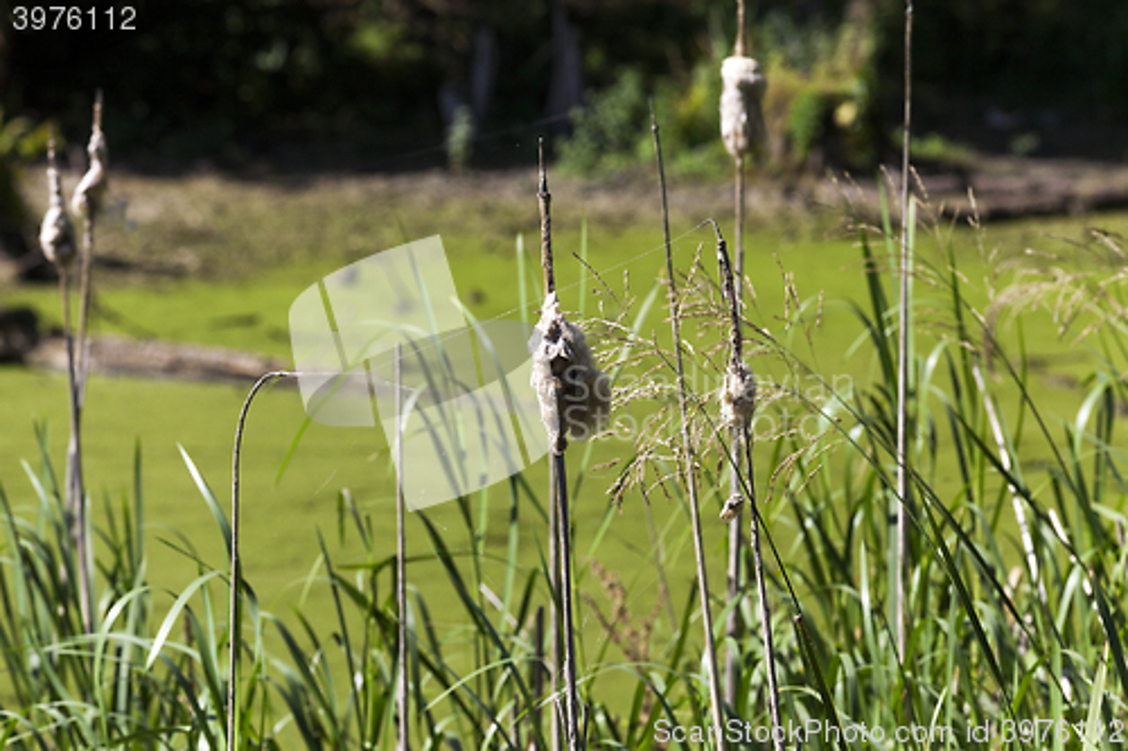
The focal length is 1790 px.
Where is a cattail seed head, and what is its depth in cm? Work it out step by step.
Position in the image: (567, 377)
Opposite edges: (549, 294), (580, 438)
Size in the image = √((580 - 549)² + (438 - 294)²) = 147 px
Real size ≈ 15.4 cm
Distance from the camera = focal length × real size / size in the image = 1790 × 15.4 / 147 = 187.5 cm
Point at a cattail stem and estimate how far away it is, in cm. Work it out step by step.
Position in the image: (691, 454)
Opposite edges: (650, 107), (718, 747)
Size in the image = √((718 - 650)² + (747 - 107)²) = 644 px
Real size ≈ 77.7 cm
Distance from the camera = focal length × real size / size in the image = 1790 × 77.7 / 644 = 216.0 cm
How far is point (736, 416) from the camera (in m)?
2.02
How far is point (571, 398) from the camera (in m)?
1.87
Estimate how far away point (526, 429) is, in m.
2.33
